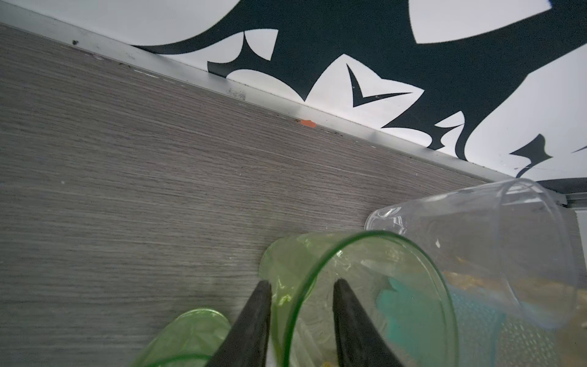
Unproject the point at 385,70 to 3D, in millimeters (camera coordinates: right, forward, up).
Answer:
(88, 213, 102)

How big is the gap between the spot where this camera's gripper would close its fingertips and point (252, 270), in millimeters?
119

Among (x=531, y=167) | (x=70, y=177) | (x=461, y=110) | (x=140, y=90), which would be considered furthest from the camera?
(x=531, y=167)

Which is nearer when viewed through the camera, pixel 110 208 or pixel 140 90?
pixel 110 208

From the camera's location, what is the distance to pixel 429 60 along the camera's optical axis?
198 millimetres

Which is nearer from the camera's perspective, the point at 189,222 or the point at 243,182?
the point at 189,222

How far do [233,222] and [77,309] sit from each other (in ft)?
0.40

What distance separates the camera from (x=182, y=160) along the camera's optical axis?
0.20 meters

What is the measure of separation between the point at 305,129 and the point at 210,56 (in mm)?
127

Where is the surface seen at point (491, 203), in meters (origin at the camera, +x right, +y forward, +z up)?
(0.123, 0.133, -0.018)

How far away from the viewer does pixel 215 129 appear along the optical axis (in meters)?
0.21

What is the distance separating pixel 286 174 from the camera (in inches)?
9.03

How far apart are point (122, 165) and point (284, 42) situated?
0.592ft

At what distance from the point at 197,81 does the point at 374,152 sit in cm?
23.3

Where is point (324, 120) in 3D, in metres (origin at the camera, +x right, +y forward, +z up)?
(0.031, 0.270, 0.067)

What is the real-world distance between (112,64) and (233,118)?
0.378 feet

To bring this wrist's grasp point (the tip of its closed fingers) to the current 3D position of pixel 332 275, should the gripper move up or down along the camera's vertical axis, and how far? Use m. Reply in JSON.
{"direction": "down", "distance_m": 0.028}

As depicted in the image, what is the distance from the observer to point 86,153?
0.566 ft

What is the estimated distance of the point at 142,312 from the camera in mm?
165

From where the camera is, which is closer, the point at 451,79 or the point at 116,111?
the point at 116,111

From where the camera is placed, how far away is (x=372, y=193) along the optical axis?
0.867 feet

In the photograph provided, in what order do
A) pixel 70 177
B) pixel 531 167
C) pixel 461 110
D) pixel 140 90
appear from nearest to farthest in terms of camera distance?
pixel 70 177 → pixel 140 90 → pixel 461 110 → pixel 531 167

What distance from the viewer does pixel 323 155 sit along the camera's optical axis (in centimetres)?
25.0

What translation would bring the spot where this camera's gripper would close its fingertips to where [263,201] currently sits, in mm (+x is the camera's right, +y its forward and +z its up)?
(-39, 120, 25)

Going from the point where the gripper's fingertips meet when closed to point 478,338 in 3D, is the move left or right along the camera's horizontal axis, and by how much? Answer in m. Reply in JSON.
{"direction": "right", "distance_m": 0.125}

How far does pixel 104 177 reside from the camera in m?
0.17

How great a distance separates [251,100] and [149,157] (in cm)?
11.9
